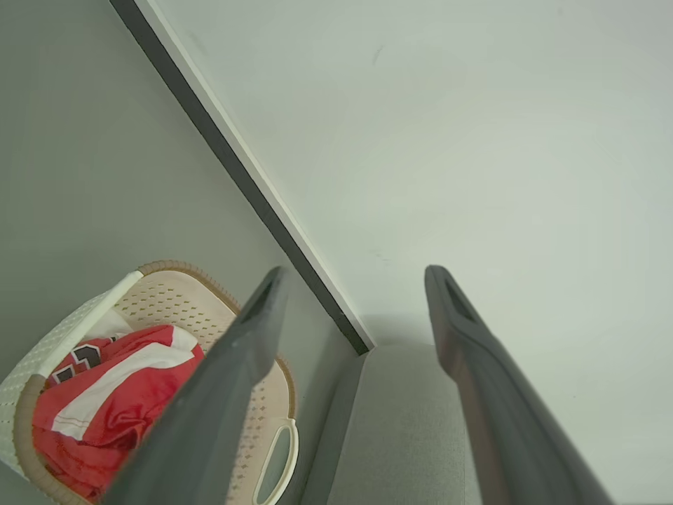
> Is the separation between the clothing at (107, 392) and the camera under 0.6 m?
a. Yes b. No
a. Yes
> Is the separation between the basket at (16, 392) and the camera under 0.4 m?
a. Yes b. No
a. Yes
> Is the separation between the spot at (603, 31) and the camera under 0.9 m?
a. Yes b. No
a. Yes
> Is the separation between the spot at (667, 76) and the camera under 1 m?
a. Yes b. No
a. Yes
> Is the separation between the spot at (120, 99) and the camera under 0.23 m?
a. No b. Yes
a. No
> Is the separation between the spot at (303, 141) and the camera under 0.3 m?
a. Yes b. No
b. No
